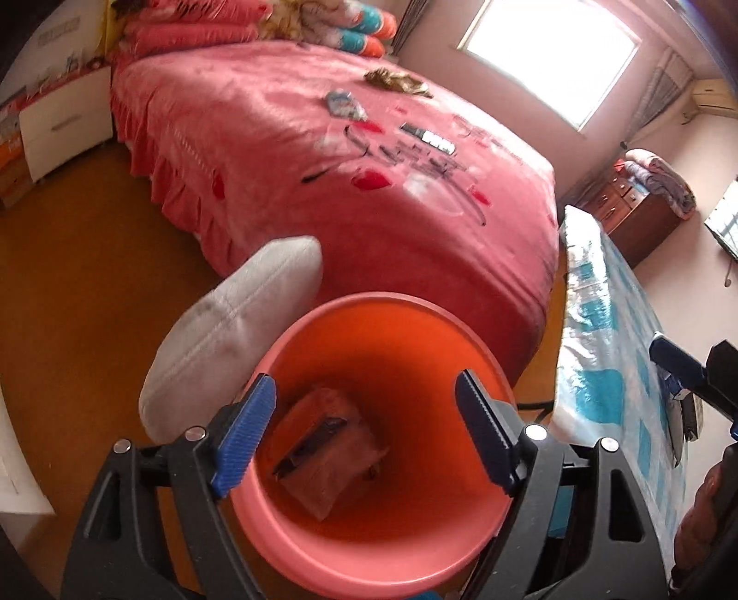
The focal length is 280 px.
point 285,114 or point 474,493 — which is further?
point 285,114

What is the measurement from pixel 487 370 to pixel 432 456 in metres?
0.118

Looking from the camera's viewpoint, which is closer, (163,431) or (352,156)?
(163,431)

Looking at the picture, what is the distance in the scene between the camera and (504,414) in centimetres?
8.1

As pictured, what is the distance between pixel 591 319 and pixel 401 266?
230 millimetres

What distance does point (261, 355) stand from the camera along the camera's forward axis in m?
0.246

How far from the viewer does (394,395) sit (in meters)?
0.304

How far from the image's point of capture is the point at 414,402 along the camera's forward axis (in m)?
0.292

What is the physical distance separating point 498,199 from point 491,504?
20.78 inches

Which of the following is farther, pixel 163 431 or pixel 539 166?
pixel 539 166

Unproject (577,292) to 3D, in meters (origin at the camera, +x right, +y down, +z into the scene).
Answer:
(0.262, -0.010, 0.277)

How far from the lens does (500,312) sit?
1.035ft

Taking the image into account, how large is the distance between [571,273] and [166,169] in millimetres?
848

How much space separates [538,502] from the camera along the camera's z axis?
0.044 meters

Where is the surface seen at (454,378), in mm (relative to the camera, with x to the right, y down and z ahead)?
(84, 73, 249)

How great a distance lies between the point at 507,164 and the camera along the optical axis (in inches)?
27.71

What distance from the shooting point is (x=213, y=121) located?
40.2cm

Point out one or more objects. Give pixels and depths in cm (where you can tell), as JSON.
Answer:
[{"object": "round orange plastic bin", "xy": [466, 549]}, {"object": "blue-checked tabletop", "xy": [600, 369], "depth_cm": 17.1}, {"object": "phone", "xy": [427, 136], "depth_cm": 58.9}, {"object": "pink bed", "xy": [286, 176], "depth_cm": 36.4}, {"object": "small wrapper", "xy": [344, 103], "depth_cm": 51.7}]
